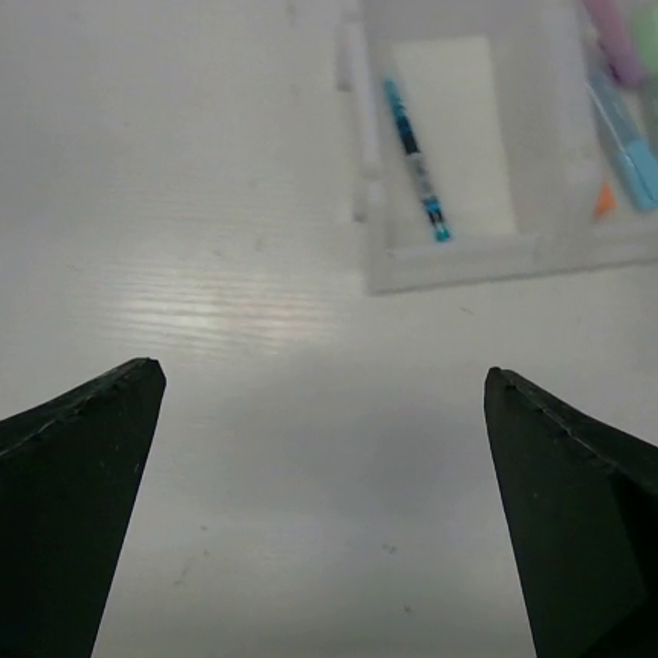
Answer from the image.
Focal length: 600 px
Relative to my fingertips, how far to the side is the dark blue pen?
About 4.9 centimetres to the right.
Along the gripper's pointing direction, would the dark blue pen lie beyond a 13 centimetres advance? True or false?
True
